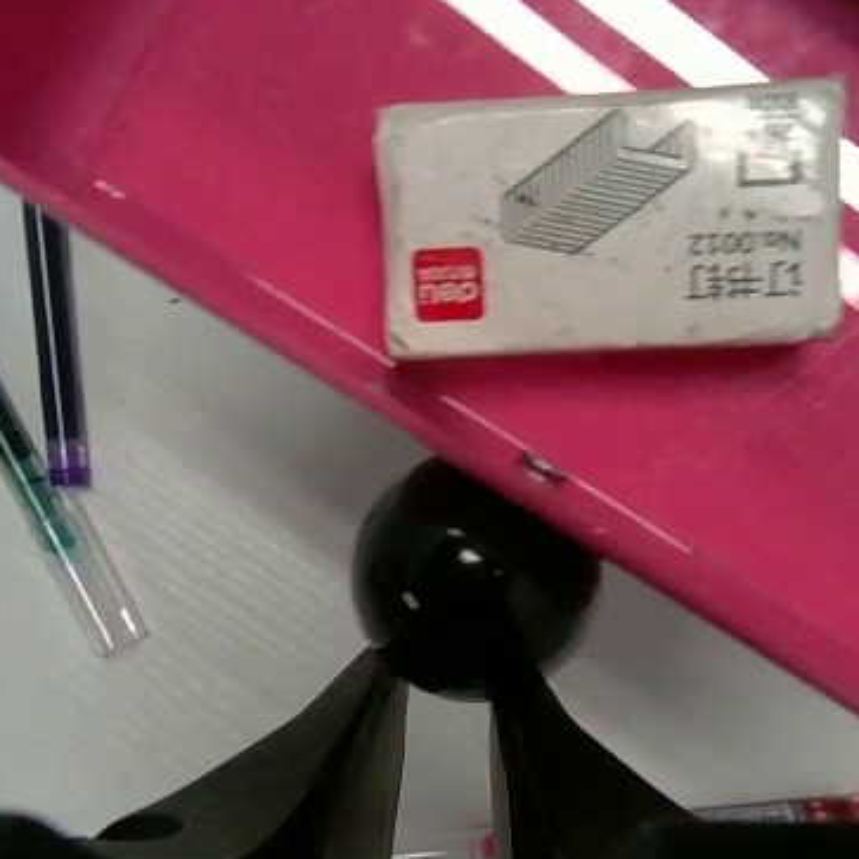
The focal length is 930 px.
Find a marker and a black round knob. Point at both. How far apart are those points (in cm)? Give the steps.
Marker: pixel (62, 396), depth ≈ 24.4 cm
Black round knob: pixel (446, 550), depth ≈ 11.8 cm
Difference across the image ≈ 11.5 cm
Depth difference = 24.4 - 11.8 = 12.6 cm
Total distance = √(difference across the image² + depth difference²) = √(11.5² + 12.6²) = 17.1 cm
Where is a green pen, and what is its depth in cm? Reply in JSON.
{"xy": [88, 578], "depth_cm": 25.0}
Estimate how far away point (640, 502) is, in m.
0.12
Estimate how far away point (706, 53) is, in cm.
11.6
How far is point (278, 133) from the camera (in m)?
0.12
